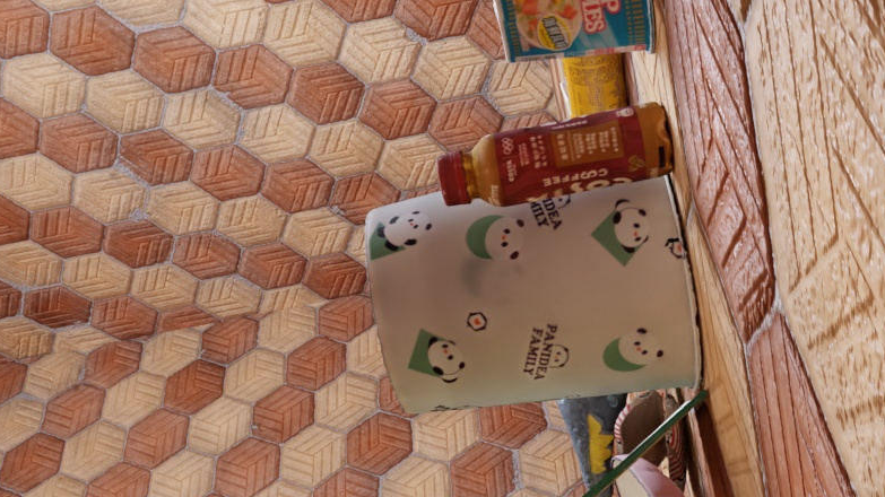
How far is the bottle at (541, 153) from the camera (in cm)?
78.9
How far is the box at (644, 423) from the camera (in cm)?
111.2
